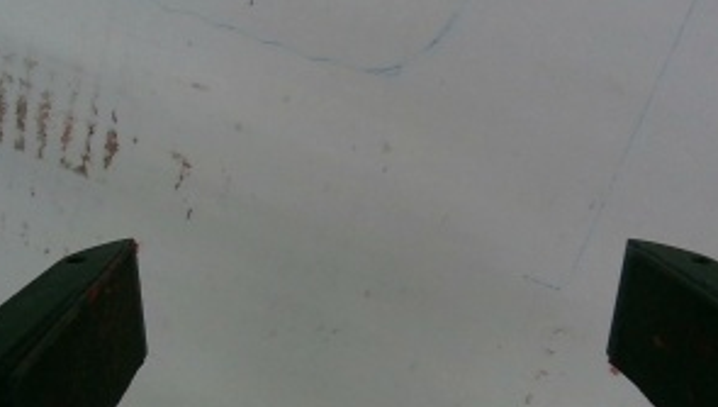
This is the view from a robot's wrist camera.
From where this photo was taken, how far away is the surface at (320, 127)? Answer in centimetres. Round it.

The camera is 23 centimetres from the surface at (320, 127).

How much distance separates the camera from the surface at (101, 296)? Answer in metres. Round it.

That's 0.08 metres.

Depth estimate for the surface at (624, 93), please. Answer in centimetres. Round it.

21 centimetres from the camera.

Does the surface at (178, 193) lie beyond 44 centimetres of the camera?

nope

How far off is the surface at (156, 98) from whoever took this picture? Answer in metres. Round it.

Looks like 0.24 metres.

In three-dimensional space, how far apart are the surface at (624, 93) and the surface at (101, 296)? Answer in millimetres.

Approximately 201 millimetres.

